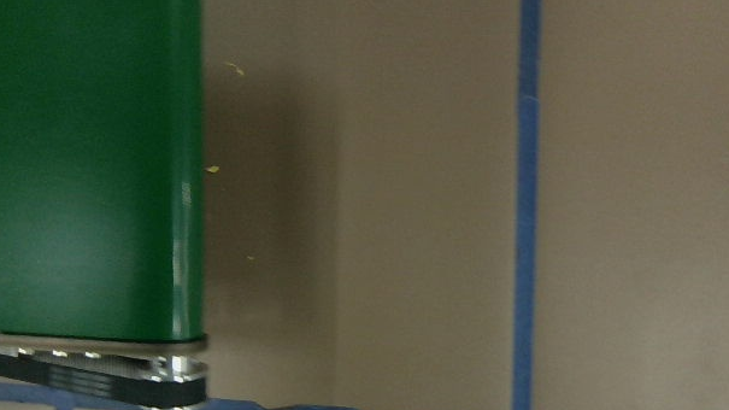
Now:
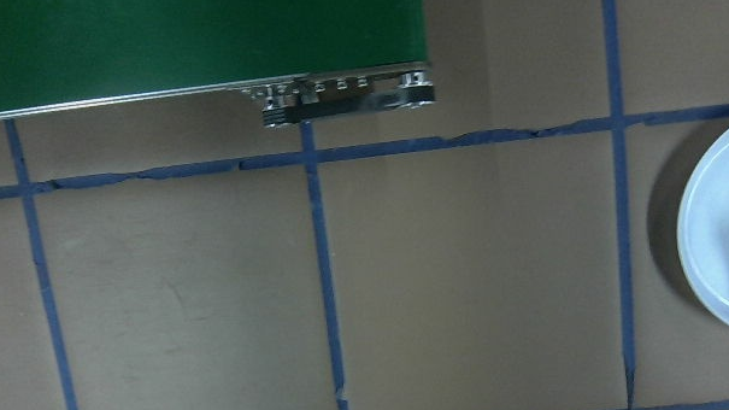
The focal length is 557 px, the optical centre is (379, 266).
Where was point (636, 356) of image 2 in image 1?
out of view
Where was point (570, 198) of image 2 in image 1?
out of view
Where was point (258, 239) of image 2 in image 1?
out of view
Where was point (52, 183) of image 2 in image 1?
out of view
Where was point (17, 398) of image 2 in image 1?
out of view
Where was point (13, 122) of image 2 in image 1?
out of view
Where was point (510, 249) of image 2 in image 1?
out of view
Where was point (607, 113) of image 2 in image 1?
out of view
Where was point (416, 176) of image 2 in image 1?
out of view
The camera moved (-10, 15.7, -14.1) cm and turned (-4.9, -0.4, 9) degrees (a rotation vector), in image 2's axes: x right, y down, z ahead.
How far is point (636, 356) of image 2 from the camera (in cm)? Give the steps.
In image 1: out of view, so can't triangulate
Depth ~ 46.0 cm
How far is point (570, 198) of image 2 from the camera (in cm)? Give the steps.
In image 1: out of view, so can't triangulate
Depth ~ 44.1 cm
